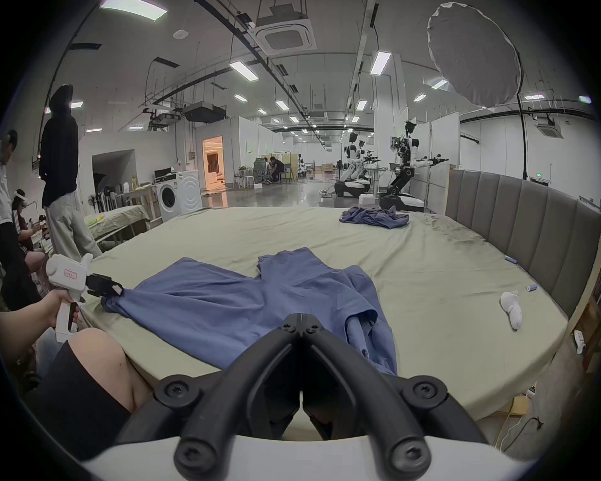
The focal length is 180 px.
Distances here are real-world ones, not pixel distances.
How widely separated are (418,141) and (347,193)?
2355 mm

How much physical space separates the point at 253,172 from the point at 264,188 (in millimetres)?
1374

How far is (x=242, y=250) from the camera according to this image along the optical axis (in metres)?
0.599

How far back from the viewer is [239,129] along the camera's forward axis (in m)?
6.193

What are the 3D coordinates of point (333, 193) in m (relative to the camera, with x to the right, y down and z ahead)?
(0.880, -1.243, 4.628)

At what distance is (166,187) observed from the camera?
7.857 ft

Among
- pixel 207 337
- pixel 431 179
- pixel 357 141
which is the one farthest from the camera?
pixel 357 141

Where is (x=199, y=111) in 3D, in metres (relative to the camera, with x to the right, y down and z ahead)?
(-3.850, -4.903, 5.041)

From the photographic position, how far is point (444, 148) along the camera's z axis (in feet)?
6.946

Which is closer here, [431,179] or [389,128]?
[431,179]

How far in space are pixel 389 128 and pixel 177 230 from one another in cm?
663.1

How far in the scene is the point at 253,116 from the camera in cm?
679.0

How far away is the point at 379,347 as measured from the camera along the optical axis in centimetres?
23.5

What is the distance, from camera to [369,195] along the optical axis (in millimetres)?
3463

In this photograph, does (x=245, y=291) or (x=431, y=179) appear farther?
(x=431, y=179)

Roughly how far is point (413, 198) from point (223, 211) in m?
2.586

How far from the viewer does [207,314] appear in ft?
1.018

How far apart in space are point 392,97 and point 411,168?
4574 millimetres

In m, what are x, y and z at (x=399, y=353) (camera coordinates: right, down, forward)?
(0.161, 0.184, 0.230)

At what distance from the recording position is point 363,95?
5445mm

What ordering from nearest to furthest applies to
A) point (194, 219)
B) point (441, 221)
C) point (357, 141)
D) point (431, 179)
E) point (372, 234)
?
1. point (372, 234)
2. point (441, 221)
3. point (194, 219)
4. point (431, 179)
5. point (357, 141)

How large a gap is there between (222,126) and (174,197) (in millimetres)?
5755

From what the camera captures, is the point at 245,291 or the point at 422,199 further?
the point at 422,199
